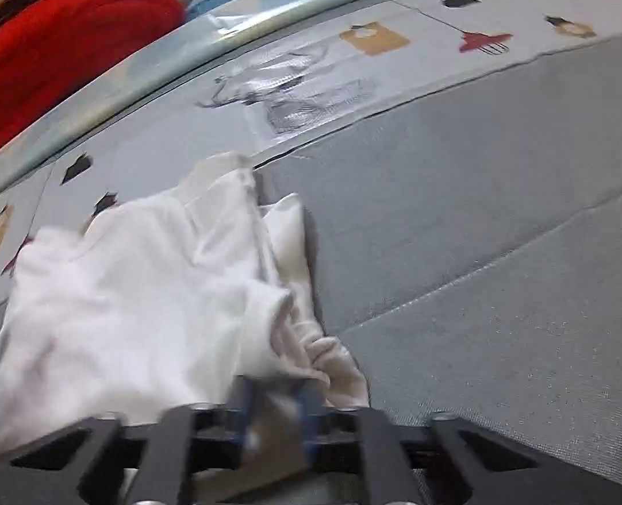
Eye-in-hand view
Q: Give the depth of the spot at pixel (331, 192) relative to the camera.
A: The spot at pixel (331, 192) sits about 12.7 inches away.
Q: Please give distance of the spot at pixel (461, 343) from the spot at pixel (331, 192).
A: 6.2 inches
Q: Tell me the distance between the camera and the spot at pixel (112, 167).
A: Its depth is about 19.4 inches.
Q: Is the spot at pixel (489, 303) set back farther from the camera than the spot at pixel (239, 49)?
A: No
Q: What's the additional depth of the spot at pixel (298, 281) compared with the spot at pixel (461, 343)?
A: 1.3 inches, approximately.
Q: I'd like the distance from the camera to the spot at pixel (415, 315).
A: Its depth is about 9.1 inches.
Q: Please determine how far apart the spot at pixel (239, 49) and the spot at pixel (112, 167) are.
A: About 11.4 inches.
